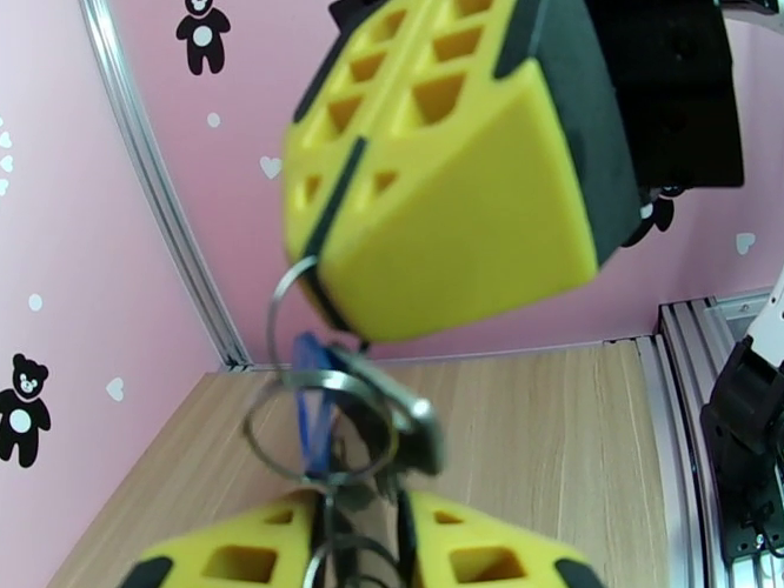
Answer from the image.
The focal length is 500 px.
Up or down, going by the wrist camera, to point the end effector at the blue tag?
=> Up.
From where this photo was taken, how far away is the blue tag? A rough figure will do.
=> 72 millimetres.
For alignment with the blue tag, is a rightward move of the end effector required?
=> No.
